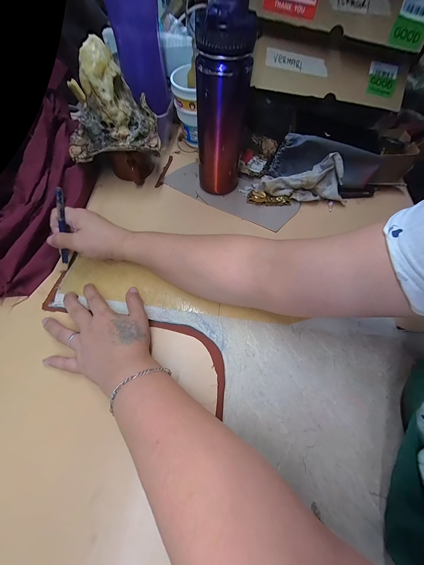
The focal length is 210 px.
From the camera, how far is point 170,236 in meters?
0.28

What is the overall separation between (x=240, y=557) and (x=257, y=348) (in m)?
0.17

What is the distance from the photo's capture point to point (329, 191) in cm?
38.2

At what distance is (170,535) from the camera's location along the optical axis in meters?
0.12

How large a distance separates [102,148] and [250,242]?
0.29 m

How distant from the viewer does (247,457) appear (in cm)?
15.1

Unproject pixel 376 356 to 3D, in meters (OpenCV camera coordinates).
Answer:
(0.205, 0.092, 0.263)

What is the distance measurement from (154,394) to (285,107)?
48.4 centimetres

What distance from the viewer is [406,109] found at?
1549 mm

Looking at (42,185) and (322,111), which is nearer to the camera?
(42,185)

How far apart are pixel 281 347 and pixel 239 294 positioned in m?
0.09

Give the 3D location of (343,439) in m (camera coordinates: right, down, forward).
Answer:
(0.138, 0.165, 0.222)

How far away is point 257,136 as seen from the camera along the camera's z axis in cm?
43.6

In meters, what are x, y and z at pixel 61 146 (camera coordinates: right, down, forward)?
(-0.244, -0.221, 0.343)

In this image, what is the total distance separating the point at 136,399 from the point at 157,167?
1.395 feet

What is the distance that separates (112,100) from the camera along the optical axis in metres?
0.30

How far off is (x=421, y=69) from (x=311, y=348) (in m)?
2.37

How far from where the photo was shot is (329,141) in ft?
1.10

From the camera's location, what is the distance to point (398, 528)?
0.603ft

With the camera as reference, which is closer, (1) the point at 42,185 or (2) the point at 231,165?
(1) the point at 42,185

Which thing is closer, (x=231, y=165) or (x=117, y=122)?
(x=117, y=122)

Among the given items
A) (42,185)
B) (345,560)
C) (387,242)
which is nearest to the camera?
(345,560)

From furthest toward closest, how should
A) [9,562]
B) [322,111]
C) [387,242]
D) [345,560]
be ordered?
[322,111] > [9,562] > [387,242] > [345,560]
